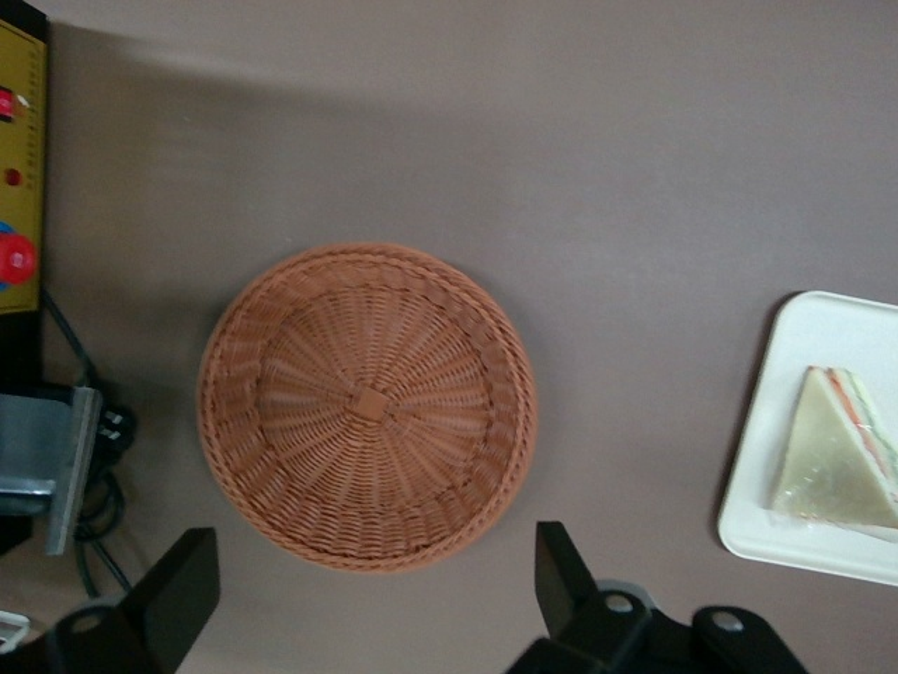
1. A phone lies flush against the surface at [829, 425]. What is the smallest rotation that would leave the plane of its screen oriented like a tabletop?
About 83°.
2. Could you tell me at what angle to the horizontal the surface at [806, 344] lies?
About 0°.
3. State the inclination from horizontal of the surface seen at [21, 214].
About 85°.
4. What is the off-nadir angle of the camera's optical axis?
About 8°.
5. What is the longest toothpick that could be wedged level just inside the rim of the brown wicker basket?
About 27 cm.
